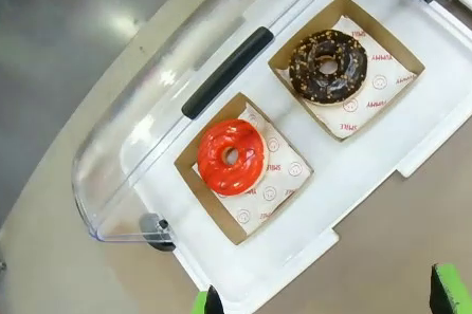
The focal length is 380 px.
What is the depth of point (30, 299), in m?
1.768
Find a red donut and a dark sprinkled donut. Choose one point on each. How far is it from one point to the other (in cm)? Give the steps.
Red donut: at (231, 178), depth: about 45.5 cm
Dark sprinkled donut: at (327, 45), depth: about 43.5 cm
Offset across the image: about 19.3 cm
Depth offset = 45.5 - 43.5 = 2.0 cm
Straight-line distance = sqrt(offset across the image^2 + depth offset^2) = sqrt(19.3^2 + 2.0^2) = 19.4 cm
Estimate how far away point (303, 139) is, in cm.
46.2
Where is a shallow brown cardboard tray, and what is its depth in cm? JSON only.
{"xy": [344, 5], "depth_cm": 44.8}
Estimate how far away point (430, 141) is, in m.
0.400
